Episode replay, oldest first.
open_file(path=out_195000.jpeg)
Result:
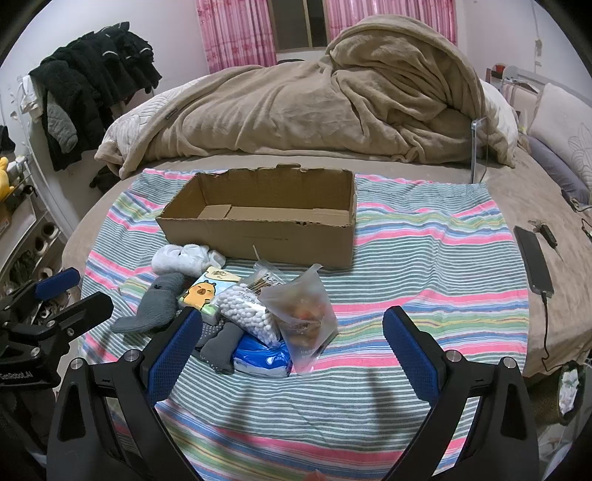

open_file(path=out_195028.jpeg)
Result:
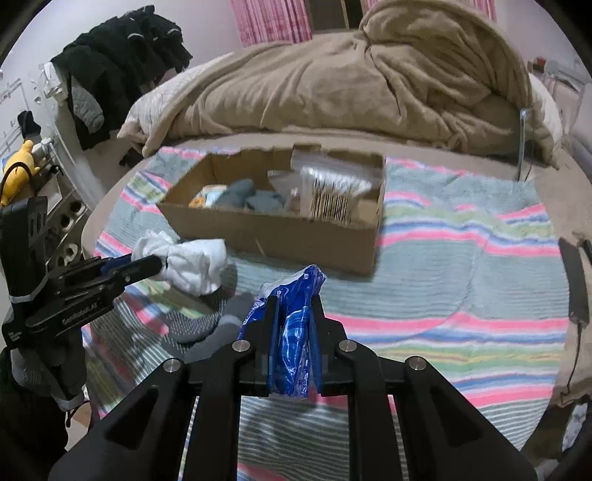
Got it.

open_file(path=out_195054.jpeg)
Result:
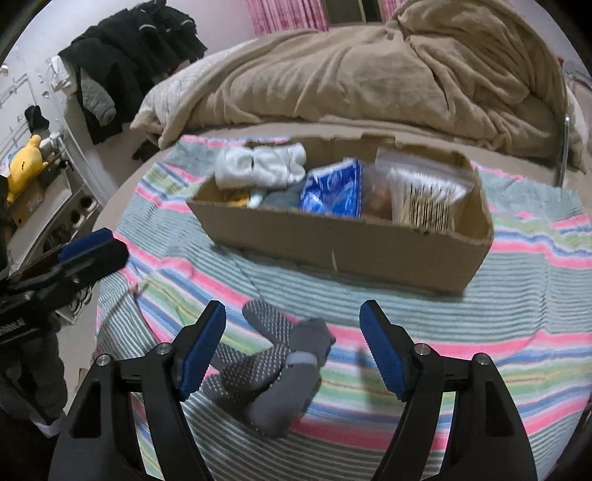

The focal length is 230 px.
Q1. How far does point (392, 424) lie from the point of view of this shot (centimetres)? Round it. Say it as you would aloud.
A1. ten centimetres

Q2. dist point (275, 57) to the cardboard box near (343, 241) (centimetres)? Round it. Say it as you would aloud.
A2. sixty-one centimetres

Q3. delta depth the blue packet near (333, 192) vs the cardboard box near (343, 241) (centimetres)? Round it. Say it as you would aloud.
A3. four centimetres

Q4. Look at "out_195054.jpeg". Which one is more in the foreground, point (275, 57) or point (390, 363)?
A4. point (390, 363)

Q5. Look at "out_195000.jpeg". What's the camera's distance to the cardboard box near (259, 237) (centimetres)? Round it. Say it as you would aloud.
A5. twenty-five centimetres

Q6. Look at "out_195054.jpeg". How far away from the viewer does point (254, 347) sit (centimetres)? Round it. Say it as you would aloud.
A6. seventeen centimetres

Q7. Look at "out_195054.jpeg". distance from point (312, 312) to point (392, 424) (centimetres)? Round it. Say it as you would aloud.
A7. eleven centimetres

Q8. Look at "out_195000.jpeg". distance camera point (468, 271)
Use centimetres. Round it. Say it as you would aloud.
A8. twenty-four centimetres

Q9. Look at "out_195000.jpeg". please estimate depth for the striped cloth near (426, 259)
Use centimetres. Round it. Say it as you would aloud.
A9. twenty-five centimetres

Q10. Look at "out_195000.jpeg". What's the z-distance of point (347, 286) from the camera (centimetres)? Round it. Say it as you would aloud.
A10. twenty-five centimetres

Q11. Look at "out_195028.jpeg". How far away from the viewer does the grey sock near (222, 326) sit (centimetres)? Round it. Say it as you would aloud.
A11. eighteen centimetres

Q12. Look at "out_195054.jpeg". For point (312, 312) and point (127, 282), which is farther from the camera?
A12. point (127, 282)

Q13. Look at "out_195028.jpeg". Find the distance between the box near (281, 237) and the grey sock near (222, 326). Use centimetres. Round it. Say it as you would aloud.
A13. ten centimetres

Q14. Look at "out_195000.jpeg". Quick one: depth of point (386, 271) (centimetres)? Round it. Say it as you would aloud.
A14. twenty-five centimetres

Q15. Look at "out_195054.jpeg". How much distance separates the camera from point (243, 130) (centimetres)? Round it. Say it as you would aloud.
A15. fifty-three centimetres

